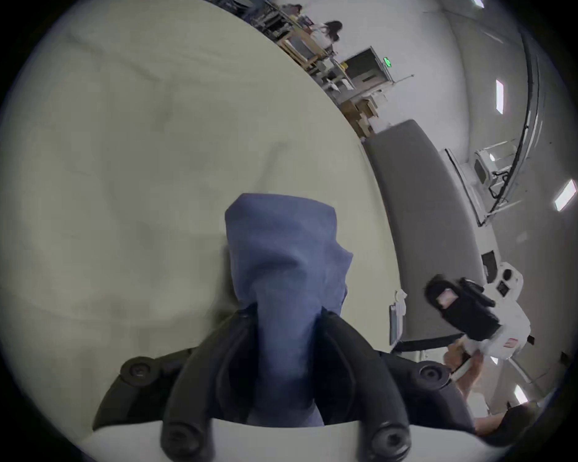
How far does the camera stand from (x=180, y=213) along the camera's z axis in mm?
140

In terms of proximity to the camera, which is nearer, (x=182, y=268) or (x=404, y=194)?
(x=182, y=268)

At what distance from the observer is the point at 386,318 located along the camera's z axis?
503mm

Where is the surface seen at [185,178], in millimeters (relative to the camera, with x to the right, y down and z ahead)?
(-103, -52, 149)

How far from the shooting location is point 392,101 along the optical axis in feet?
14.951

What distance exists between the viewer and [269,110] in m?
0.305

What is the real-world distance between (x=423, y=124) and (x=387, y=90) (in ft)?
8.421

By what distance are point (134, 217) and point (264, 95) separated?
14.17 inches

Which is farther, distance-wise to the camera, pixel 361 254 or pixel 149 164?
pixel 361 254

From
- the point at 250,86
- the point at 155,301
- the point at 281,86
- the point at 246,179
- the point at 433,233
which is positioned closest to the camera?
the point at 155,301

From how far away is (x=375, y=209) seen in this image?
2.462 ft

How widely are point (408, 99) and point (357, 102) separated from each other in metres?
2.154

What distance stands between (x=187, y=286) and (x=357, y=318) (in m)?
0.341

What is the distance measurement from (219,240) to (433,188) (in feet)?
3.812

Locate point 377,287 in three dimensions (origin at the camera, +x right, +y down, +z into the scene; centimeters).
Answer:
(27.8, 17.8, 48.7)

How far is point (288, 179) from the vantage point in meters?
0.280

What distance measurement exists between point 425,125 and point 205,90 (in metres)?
8.942

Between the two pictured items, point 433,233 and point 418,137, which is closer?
point 433,233

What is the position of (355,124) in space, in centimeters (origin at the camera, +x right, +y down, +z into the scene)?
(201.1, -319.0, 440.9)

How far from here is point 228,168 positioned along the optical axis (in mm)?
193

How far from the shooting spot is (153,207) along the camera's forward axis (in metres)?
0.121

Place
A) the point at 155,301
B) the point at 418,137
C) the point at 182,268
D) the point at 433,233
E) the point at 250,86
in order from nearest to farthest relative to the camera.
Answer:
the point at 155,301 → the point at 182,268 → the point at 250,86 → the point at 433,233 → the point at 418,137

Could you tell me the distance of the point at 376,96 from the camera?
4509 mm
